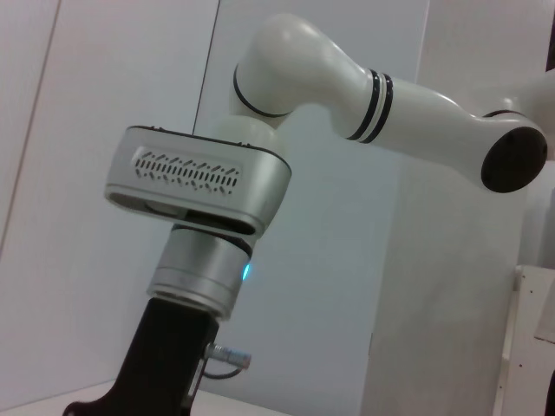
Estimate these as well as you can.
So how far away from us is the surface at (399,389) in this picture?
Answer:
159.6 cm.
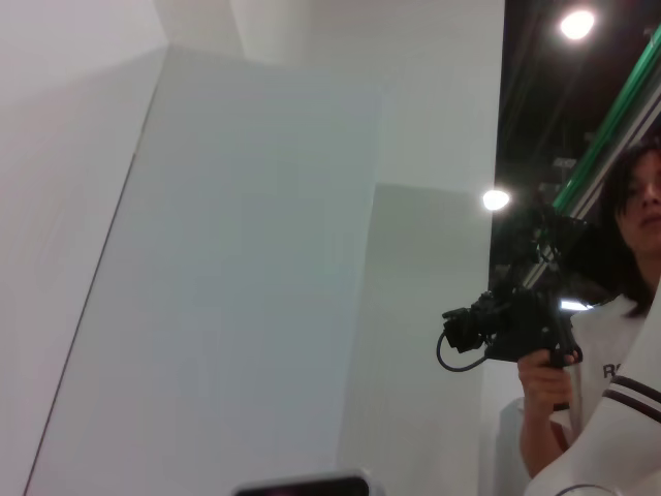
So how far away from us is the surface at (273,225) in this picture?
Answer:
98.5 cm.
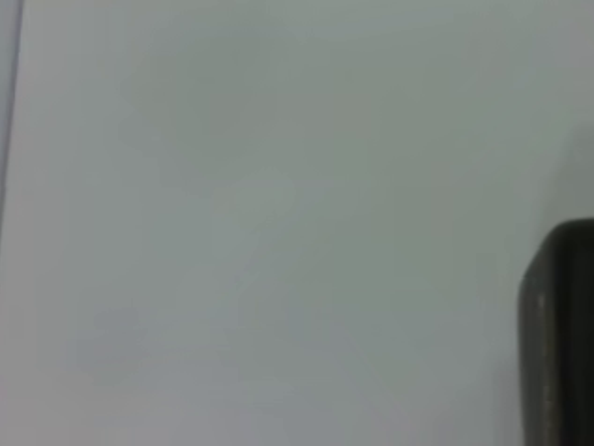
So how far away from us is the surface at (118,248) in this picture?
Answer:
37.3 cm.
